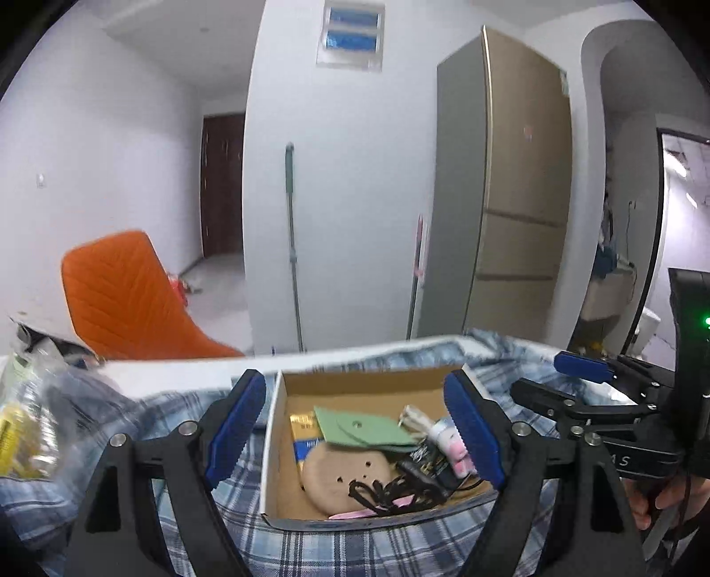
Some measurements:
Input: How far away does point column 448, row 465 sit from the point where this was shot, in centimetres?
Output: I'd say 21.3 centimetres.
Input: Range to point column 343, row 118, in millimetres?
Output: Roughly 1094 millimetres.
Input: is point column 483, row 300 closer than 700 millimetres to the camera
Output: no
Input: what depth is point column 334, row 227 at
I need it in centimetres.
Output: About 129.5 centimetres from the camera.
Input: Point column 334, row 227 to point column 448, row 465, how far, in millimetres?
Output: About 1212 millimetres, straight-line.
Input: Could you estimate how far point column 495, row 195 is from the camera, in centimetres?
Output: Estimated at 85.5 centimetres.
